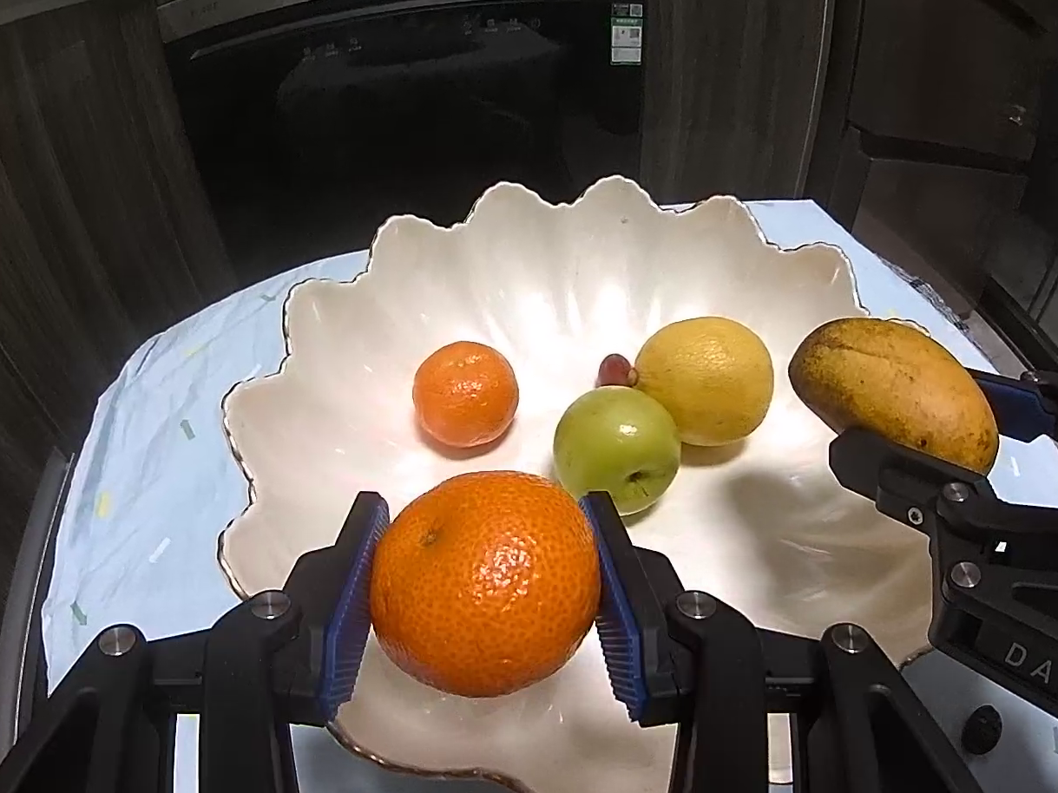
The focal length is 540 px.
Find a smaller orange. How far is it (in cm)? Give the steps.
Pixel: (466, 384)
Edges: (465, 341), (465, 448)
Size in pixels = 448 - 341 = 107 px
Actual size ≈ 4.5 cm
Depth = focal length × actual size / size in pixels = 540 × 4.5 / 107 = 22.7 cm
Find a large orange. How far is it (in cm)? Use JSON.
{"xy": [485, 573], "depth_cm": 8.3}
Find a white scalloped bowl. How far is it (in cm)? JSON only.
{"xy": [755, 521], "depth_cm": 19.3}
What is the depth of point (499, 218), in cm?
27.2
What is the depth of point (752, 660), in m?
0.059
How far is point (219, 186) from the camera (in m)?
0.605
